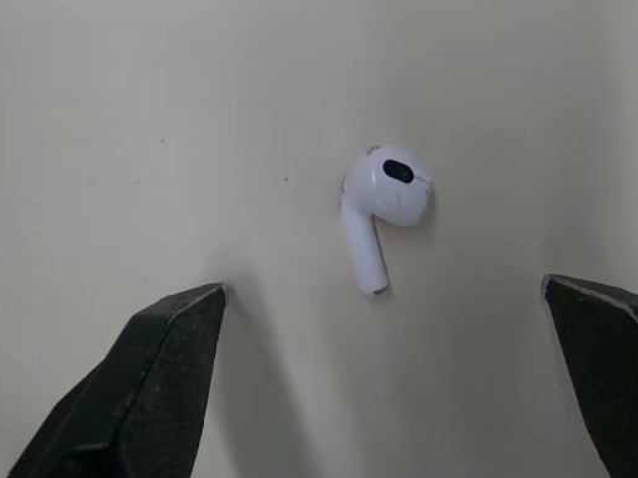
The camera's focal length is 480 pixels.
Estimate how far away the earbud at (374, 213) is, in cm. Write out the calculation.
Actual size ≈ 2.4 cm
Edge pixels: (352, 259), (405, 150)
Size in the image = sqrt((405 - 352)^2 + (259 - 150)^2) = 121 px
Distance from the camera = focal length * actual size / size in the image = 480 * 2.4 / 121 = 9.5 cm
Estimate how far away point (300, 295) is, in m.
0.10
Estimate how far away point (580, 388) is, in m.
0.09
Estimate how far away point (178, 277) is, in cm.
10.2
